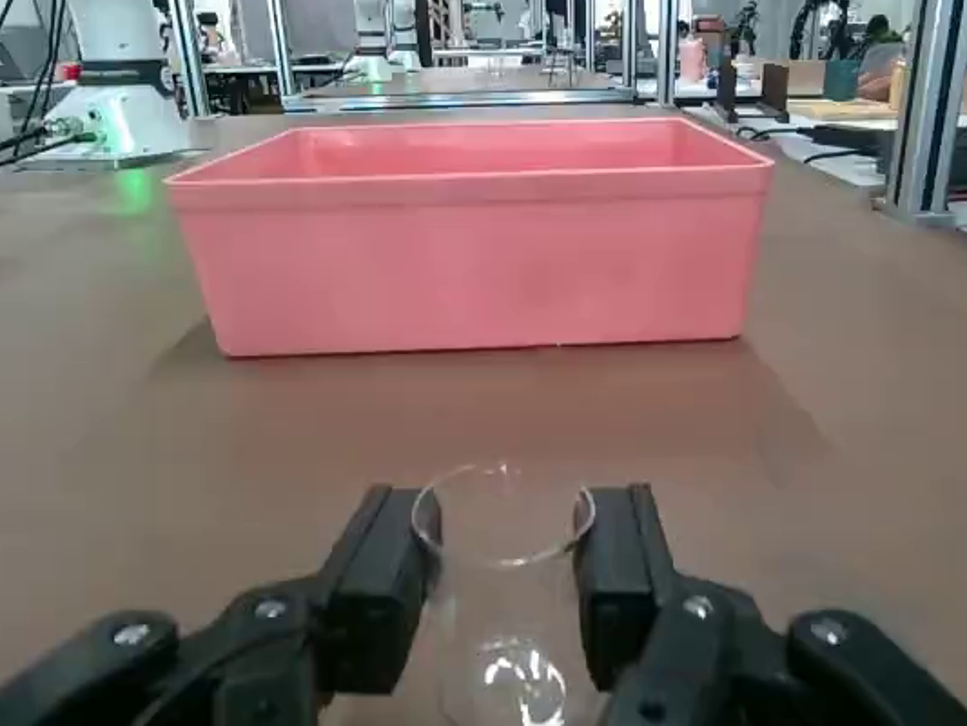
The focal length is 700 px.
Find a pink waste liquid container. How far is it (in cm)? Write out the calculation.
Pixel: (374, 236)
Endpoints: (187, 244), (759, 225)
Size in the image = √((759 - 187)² + (244 - 225)²) = 572 px
True size ≈ 30.1 cm
Depth = focal length × true size / size in the image = 700 × 30.1 / 572 = 36.8 cm
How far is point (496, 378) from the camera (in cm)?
36.6
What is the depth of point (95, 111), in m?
1.017
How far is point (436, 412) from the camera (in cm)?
33.4
